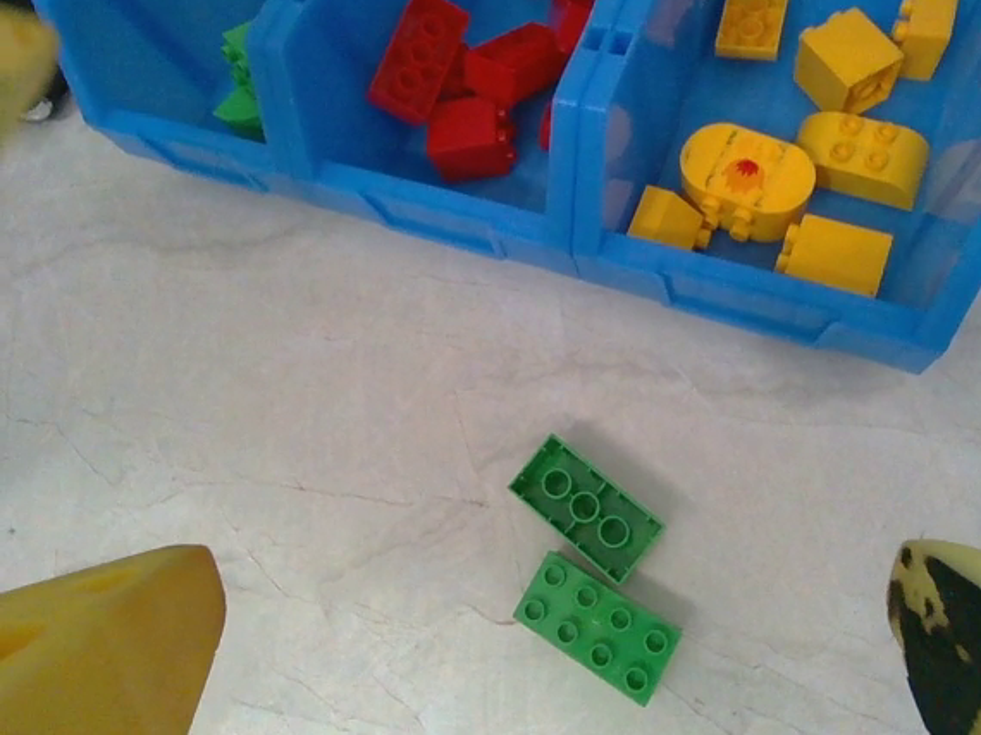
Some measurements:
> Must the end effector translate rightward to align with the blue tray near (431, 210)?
nope
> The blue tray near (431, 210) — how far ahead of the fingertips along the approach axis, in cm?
24.5 cm
